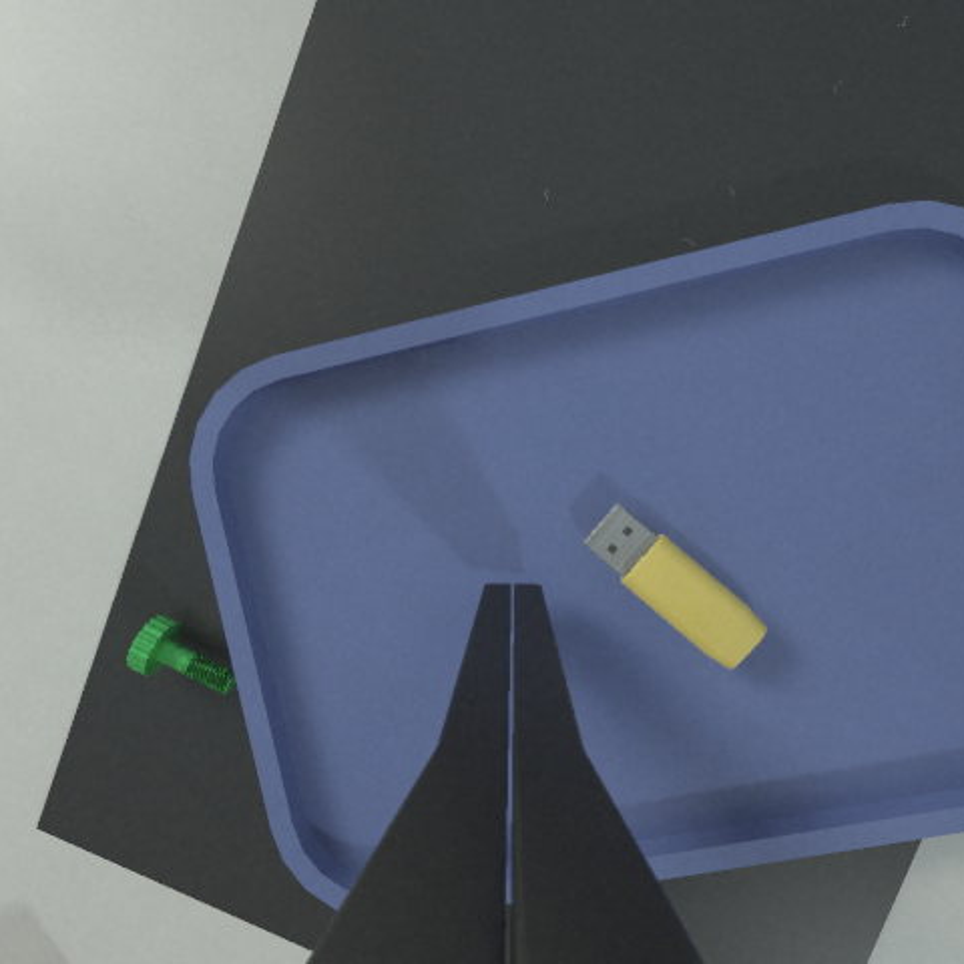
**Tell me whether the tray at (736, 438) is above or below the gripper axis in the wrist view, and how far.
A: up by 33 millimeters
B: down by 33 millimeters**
A

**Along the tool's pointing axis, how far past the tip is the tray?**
16 millimeters

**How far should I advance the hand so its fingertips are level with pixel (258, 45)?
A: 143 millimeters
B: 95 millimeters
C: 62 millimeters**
C

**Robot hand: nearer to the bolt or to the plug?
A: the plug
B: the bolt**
A

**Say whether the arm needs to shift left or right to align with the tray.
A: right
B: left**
A

